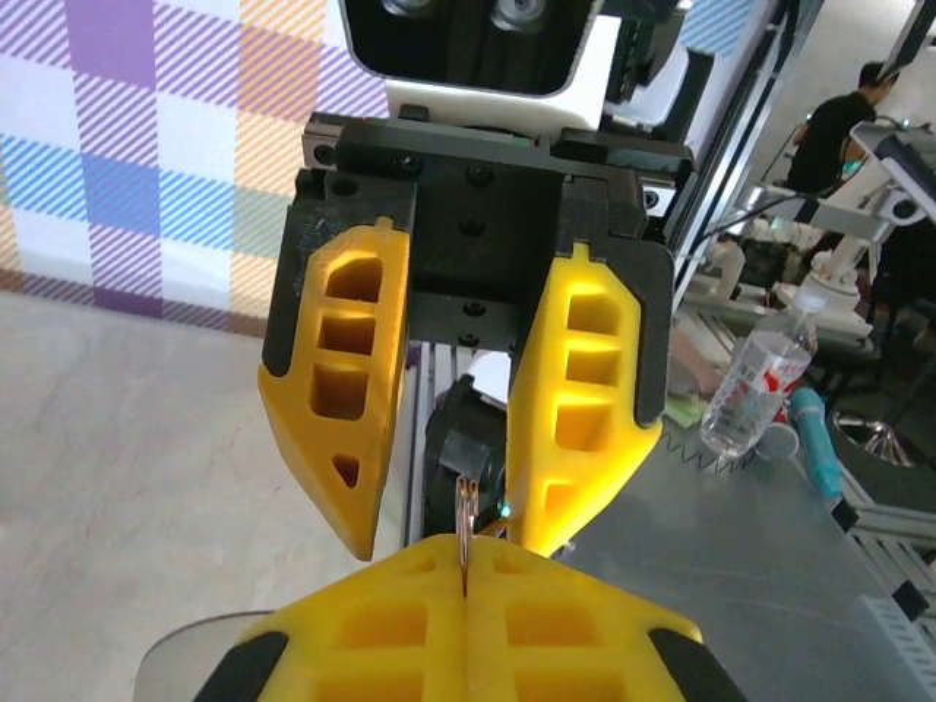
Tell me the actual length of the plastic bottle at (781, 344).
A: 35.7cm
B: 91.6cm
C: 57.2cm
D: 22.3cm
D
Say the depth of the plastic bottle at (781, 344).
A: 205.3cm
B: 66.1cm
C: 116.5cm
B
